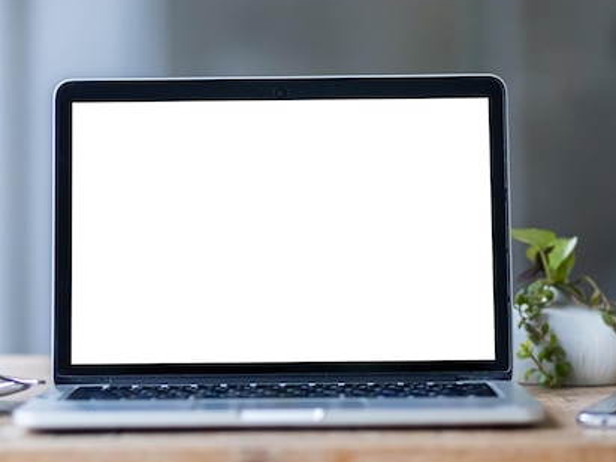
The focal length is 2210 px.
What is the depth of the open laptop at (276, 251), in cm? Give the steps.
Edges: (12, 420), (543, 410)
Real size ≈ 37.0 cm
Apparent size = sqrt((543 - 12)^2 + (420 - 410)^2) = 531 px
Depth = focal length * real size / apparent size = 2210 * 37.0 / 531 = 154.0 cm
